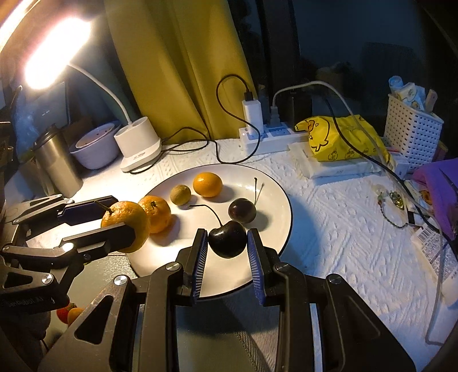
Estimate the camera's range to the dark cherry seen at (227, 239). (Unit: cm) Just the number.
11.6

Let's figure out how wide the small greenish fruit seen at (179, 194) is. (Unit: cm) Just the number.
2.8

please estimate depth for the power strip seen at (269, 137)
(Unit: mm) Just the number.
285

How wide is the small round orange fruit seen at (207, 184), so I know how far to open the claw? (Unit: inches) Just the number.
1.5

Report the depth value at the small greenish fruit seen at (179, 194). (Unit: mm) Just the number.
212

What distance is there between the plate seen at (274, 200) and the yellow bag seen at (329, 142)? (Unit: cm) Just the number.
11.2

